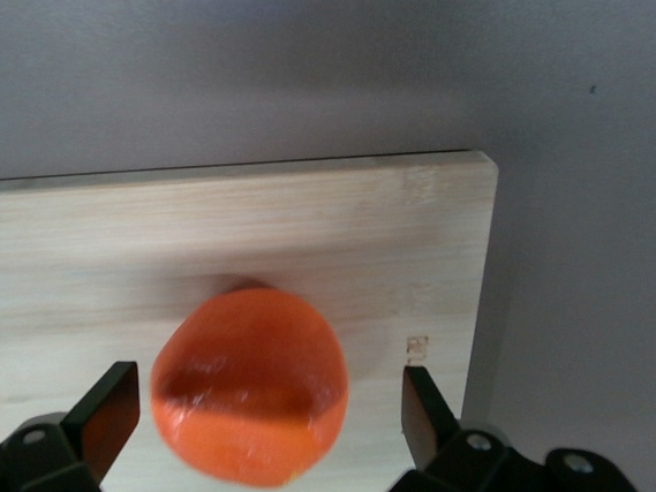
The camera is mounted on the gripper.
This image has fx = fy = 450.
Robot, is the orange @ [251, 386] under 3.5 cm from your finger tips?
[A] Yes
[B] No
A
